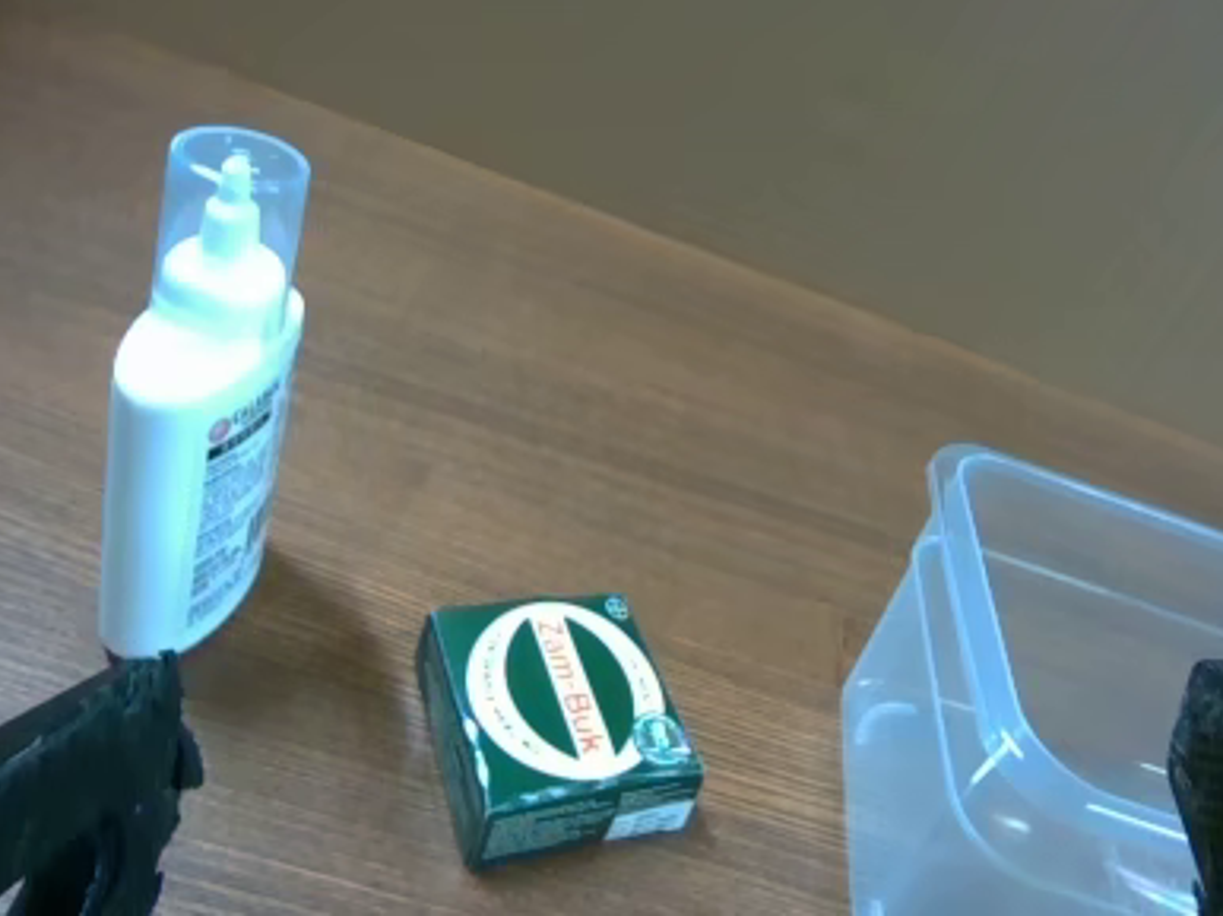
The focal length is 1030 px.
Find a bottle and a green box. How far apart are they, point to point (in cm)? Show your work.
Bottle: pixel (204, 423), depth ≈ 23.2 cm
Green box: pixel (562, 730), depth ≈ 26.5 cm
Difference across the image ≈ 11.2 cm
Depth difference = 26.5 − 23.2 = 3.3 cm
Total distance = √(difference across the image² + depth difference²) = √(11.2² + 3.3²) = 11.7 cm
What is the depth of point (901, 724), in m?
0.281
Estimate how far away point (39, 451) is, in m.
0.318
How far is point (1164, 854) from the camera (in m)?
0.195
